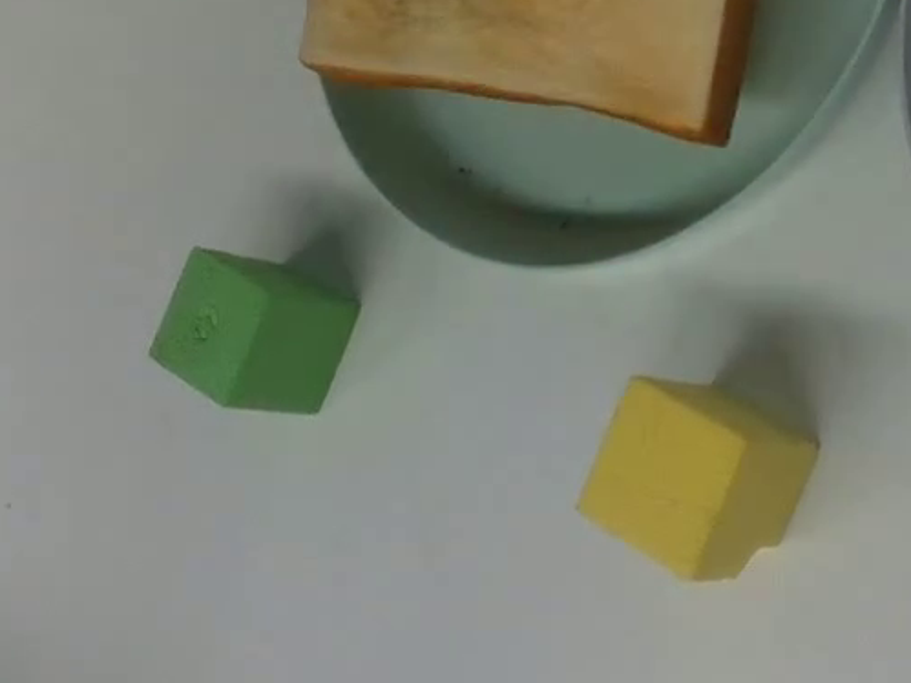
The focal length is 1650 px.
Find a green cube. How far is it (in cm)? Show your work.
Position in the image: (260, 324)
Opposite edges: (169, 301), (335, 370)
Size in the image = √((335 - 169)² + (370 - 301)²) = 180 px
True size ≈ 4.9 cm
Depth = focal length × true size / size in the image = 1650 × 4.9 / 180 = 44.9 cm
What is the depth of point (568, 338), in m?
0.431
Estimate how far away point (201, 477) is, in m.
0.495
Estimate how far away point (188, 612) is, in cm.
49.0
